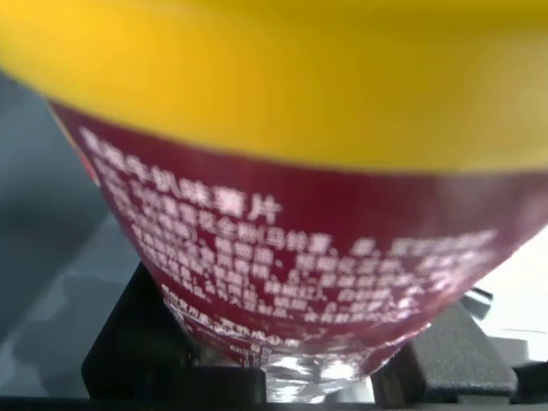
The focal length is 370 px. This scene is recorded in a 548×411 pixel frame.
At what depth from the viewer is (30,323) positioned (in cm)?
23.5

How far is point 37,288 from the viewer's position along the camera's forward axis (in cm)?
24.9

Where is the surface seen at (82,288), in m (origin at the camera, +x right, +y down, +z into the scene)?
(-0.141, 0.061, 0.263)

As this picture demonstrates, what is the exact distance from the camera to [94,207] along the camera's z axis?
0.989 feet

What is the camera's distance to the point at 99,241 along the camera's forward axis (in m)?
0.287

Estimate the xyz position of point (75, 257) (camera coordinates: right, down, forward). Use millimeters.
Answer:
(-151, 40, 271)

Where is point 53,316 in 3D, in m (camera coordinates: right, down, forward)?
(-0.153, 0.077, 0.244)

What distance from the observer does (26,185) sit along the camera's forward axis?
29.4 cm

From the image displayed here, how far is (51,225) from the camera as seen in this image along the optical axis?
279 mm

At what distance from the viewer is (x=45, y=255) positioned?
0.865 feet

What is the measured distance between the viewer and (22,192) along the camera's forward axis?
28.9 cm

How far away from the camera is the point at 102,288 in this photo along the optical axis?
0.270 m
